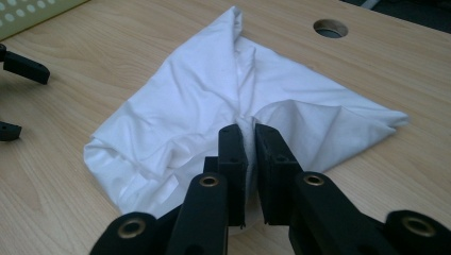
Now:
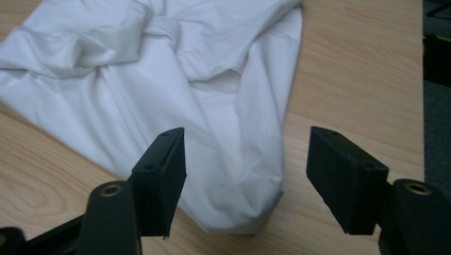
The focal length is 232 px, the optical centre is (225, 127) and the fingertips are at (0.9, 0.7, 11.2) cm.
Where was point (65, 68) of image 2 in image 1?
[156, 173]
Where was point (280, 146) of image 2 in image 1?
out of view
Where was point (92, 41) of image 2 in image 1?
[182, 150]
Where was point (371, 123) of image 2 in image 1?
out of view
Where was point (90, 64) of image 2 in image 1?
[176, 165]
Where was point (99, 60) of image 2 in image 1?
[183, 162]
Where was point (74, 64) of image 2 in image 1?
[165, 169]
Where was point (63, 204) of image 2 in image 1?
out of view
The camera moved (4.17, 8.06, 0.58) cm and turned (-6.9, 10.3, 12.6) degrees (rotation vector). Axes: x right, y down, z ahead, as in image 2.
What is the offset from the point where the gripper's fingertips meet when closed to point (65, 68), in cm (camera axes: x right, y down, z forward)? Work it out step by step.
Match in image 1: (156, 173)
Lens distortion: small
Without the rotation = (156, 173) rotated by (6.9, -10.3, -12.6) degrees = (119, 166)
Shift in y = 166 - 68 = 98 px
Pixels from centre = 166 - 127 = 39 px
Depth = (focal length * move down - pixels from centre * move ahead) / shift = (232 * 8.06 - 39 * 0.58) / 98 = (1869.92 - 22.62) / 98 = 1847.3 / 98 = 18.8 cm
Right of the camera ~ -13.1 cm
Down from the camera ~ -4.9 cm
From the fingertips = (right, down, depth) - fingertips = (-13.1, -4.9, 18.8) - (0.9, 0.7, 11.2) = (-14.0, -5.6, 7.6) cm
Between the fingers? no
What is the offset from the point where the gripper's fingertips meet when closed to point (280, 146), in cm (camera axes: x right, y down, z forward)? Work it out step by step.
Match in image 1: out of view, so can't triangulate
Depth ~ 16.9 cm
Right of the camera = (x - centre x) * depth / focal length = (280 - 225) * 16.9 / 232 = 4.0 cm
Down from the camera = (y - centre y) * depth / focal length = (146 - 127) * 16.9 / 232 = 1.4 cm
From the fingertips = (right, down, depth) - fingertips = (4.0, 1.4, 16.9) - (0.9, 0.7, 11.2) = (3.1, 0.7, 5.7) cm
Between the fingers? no
